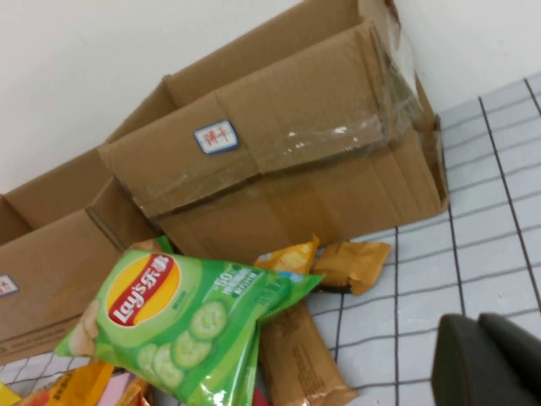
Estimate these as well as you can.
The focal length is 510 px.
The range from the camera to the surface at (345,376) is 0.37 m.
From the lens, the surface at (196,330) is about 0.36 m away.
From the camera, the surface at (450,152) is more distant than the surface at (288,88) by 0.14 m.
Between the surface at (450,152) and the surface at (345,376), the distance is 0.27 m.
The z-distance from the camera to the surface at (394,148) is 0.41 m.
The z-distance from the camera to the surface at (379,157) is 0.42 m.
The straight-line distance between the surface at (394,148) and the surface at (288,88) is 0.10 m.
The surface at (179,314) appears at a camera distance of 0.38 m.
